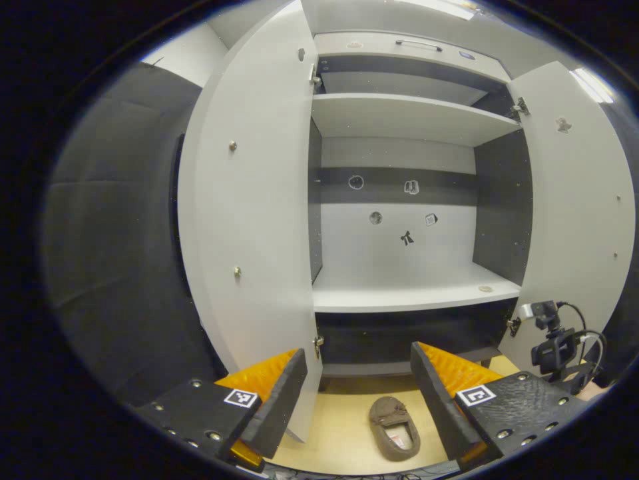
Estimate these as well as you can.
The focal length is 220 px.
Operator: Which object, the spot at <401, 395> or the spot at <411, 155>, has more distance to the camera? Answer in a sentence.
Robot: As for the spot at <401, 395> and the spot at <411, 155>, the farther away is the spot at <411, 155>.
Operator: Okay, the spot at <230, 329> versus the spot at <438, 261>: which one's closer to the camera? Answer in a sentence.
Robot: Between the spot at <230, 329> and the spot at <438, 261>, the one that comes first in depth is the spot at <230, 329>.
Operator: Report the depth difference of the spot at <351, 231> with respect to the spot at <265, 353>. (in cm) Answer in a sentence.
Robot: With the spot at <265, 353> set to zero depth, the spot at <351, 231> sits at 46.6 cm.
